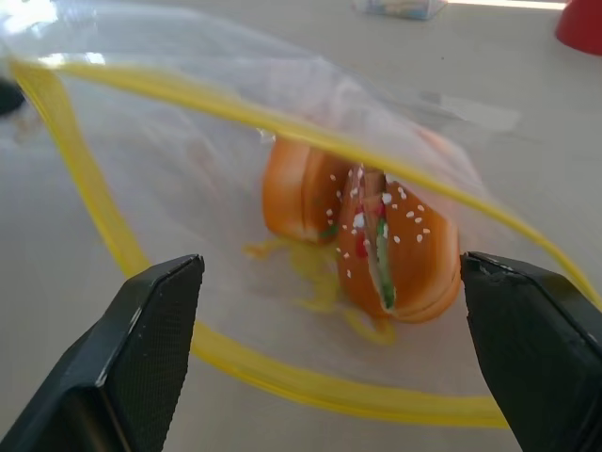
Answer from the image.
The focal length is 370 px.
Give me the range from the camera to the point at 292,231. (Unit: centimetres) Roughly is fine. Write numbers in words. Eighteen centimetres
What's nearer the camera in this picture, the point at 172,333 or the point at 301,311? The point at 172,333
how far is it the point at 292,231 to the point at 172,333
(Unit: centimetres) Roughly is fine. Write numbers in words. Eleven centimetres
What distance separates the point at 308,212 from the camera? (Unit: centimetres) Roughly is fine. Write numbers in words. Eighteen centimetres
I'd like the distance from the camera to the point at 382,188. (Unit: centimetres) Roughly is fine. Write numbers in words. Sixteen centimetres
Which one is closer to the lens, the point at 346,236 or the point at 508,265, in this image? The point at 508,265
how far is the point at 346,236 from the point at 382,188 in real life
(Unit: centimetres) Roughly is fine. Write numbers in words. Three centimetres
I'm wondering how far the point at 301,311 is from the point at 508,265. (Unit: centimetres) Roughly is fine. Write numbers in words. Ten centimetres
